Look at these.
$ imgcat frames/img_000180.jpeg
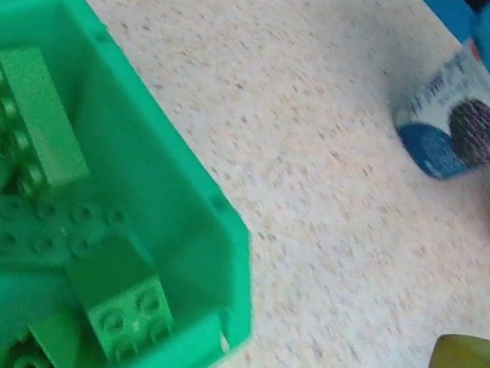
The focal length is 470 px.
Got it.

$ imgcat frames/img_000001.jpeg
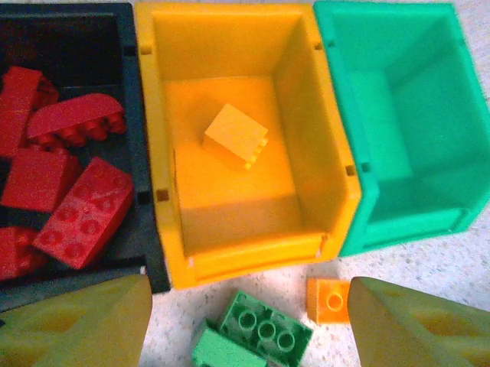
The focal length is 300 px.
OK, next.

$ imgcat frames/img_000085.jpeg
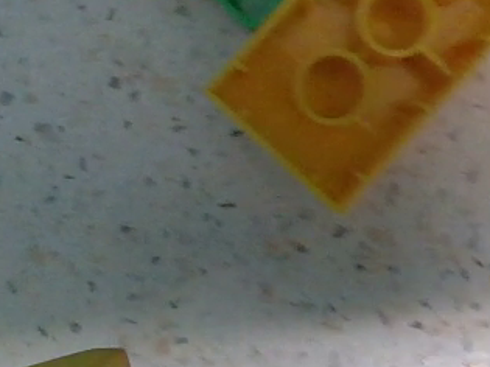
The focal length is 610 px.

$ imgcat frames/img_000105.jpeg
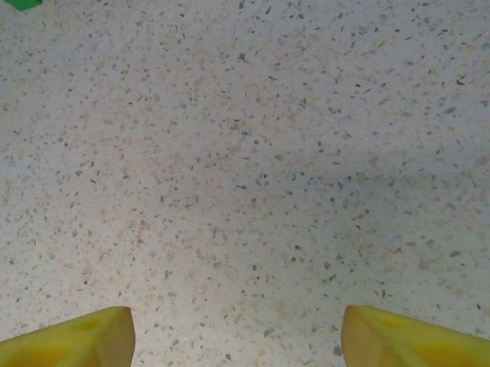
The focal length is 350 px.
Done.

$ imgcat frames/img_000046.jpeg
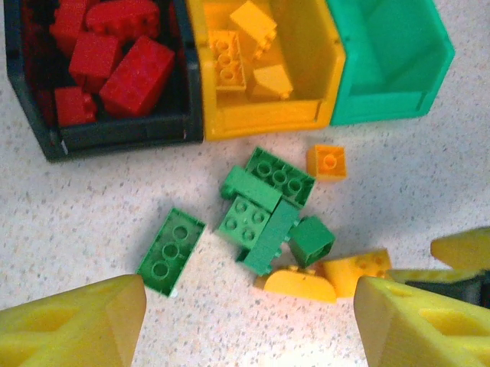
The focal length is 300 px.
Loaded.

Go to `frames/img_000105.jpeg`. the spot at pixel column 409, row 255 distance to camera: 5.5 inches
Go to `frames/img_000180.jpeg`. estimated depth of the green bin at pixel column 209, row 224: 7.5 inches
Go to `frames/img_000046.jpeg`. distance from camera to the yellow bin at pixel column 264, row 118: 10.2 inches
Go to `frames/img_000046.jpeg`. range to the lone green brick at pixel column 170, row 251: 9.4 inches
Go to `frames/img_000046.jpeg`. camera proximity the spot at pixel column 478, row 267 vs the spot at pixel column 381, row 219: the spot at pixel column 478, row 267
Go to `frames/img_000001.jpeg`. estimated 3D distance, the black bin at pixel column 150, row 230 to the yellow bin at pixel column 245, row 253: 2.6 inches
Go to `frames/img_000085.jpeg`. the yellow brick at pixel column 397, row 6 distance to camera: 4.0 inches
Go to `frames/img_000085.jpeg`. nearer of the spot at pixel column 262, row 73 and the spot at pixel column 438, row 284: the spot at pixel column 262, row 73
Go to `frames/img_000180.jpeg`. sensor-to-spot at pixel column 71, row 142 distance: 7.8 inches
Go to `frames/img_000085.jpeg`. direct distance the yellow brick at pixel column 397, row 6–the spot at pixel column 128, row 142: 2.4 inches
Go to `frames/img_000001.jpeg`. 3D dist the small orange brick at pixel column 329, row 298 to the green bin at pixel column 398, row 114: 7.4 inches
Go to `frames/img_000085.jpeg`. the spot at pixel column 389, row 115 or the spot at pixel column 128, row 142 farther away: the spot at pixel column 128, row 142
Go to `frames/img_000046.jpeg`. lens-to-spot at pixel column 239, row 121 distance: 10.0 inches
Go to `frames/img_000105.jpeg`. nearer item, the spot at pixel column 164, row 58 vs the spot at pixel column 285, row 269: the spot at pixel column 285, row 269
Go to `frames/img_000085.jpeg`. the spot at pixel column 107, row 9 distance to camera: 4.9 inches
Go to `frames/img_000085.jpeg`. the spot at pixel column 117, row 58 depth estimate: 5.0 inches
